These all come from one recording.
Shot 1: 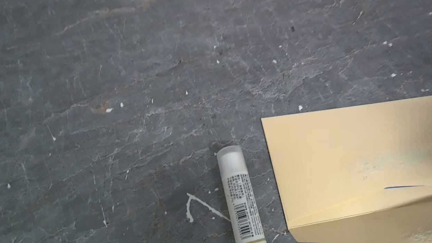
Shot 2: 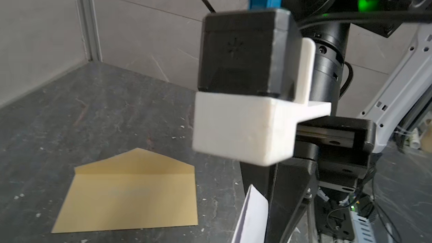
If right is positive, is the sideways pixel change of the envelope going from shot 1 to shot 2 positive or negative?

negative

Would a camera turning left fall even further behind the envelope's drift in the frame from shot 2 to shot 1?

yes

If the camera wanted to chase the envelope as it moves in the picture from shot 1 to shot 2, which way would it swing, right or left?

left

